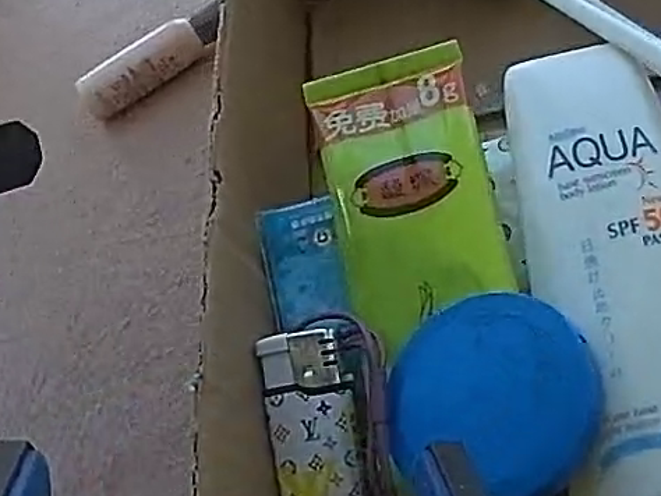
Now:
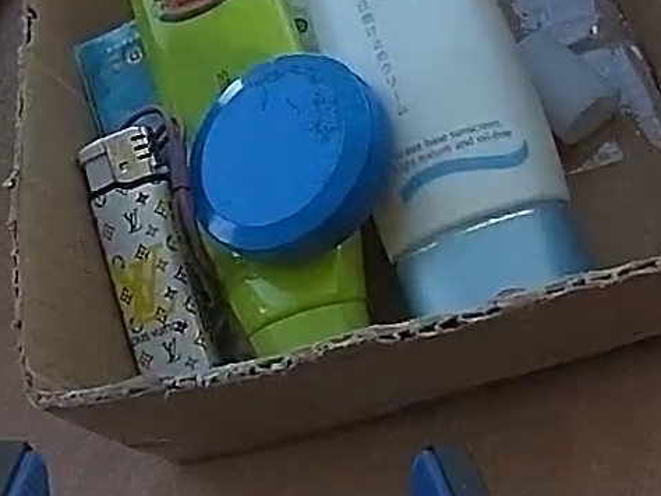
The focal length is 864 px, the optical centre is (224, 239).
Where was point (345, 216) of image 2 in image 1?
[546, 489]
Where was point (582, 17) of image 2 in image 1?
out of view
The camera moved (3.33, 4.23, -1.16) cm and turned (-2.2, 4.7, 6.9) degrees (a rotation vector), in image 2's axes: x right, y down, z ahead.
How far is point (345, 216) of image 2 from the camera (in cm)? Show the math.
In image 1: (546, 489)
Lens distortion: too large to triangulate
Estimated depth ≈ 18.3 cm
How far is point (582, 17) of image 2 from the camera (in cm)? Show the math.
In image 1: out of view, so can't triangulate
Estimated depth ≈ 23.0 cm
